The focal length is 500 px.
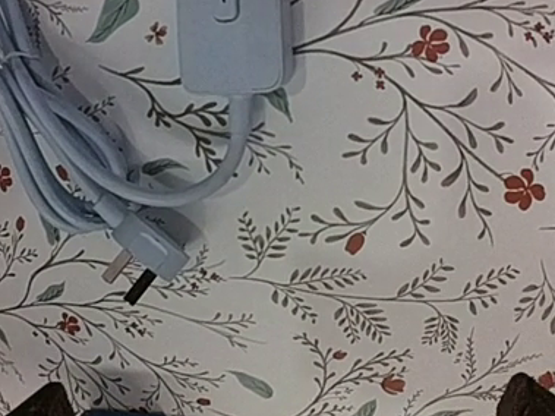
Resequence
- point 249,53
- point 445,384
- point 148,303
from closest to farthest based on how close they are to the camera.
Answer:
point 249,53 < point 445,384 < point 148,303

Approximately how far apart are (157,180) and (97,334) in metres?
0.107

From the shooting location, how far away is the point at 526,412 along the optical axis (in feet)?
0.278

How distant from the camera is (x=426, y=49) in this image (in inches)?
7.72

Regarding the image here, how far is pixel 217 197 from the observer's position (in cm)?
23.6

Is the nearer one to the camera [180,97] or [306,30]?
[306,30]

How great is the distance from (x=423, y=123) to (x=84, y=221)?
0.529ft

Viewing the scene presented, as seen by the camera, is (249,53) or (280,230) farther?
(280,230)

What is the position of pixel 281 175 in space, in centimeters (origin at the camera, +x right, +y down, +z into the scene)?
(0.2, -1.5, 22.5)

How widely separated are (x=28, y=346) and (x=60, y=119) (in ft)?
0.547

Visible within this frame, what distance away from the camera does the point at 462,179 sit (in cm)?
20.7

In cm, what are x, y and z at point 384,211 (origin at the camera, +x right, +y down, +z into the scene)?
(4.7, 0.2, 21.9)

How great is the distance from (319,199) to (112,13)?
0.135m

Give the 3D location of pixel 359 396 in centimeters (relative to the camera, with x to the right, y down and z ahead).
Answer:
(4.2, 9.9, 24.8)

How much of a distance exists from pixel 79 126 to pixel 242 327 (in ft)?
0.418

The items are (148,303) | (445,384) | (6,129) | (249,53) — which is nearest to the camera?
(249,53)

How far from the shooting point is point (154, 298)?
0.260m

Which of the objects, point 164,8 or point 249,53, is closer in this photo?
point 249,53

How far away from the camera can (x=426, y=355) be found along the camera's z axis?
0.765 ft

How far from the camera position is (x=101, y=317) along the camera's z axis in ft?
0.895

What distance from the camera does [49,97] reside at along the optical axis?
218 millimetres

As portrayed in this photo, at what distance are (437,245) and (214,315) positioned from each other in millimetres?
116

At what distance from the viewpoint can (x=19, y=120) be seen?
0.694ft
